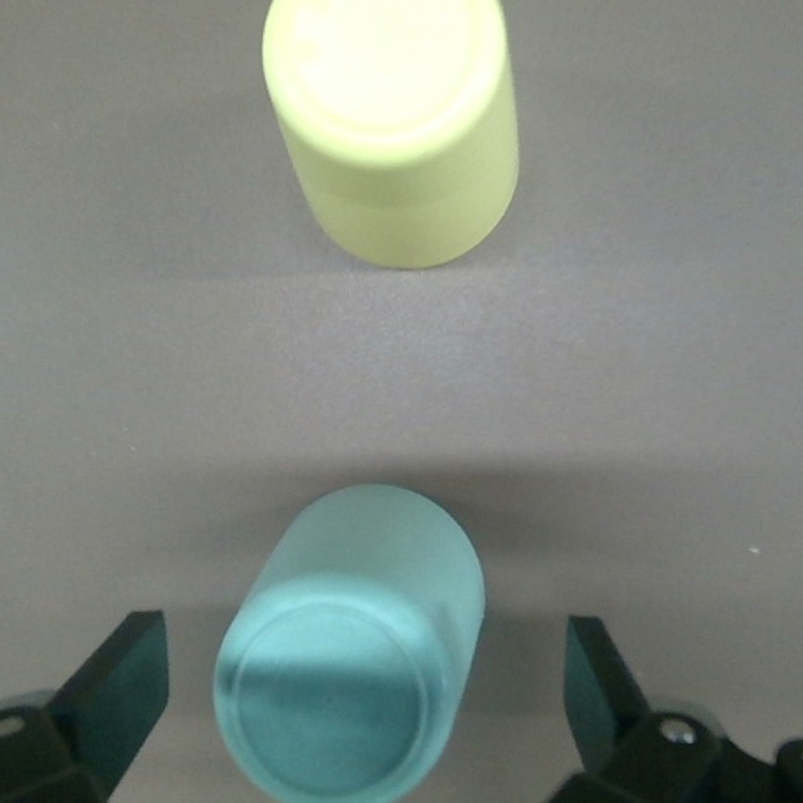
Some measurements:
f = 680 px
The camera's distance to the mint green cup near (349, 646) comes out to 15.4 cm.
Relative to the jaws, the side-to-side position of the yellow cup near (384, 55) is 0.3 cm right.
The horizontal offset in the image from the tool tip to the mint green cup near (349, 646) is 0.5 cm left.
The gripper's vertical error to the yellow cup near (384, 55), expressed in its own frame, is 13.5 cm up.
